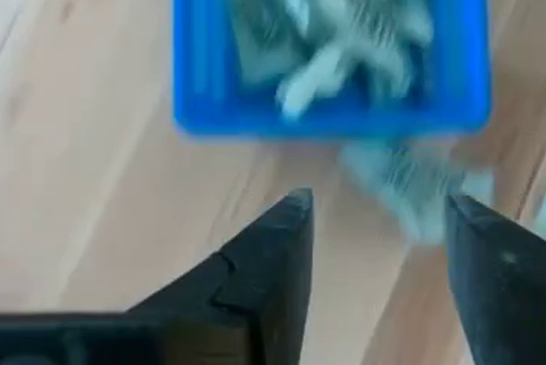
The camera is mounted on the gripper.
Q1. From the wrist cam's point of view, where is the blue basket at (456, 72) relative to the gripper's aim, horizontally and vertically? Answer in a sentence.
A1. 3.5 centimetres right and 1.2 centimetres up should do it.

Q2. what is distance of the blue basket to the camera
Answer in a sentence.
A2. It's about 19.3 centimetres away.

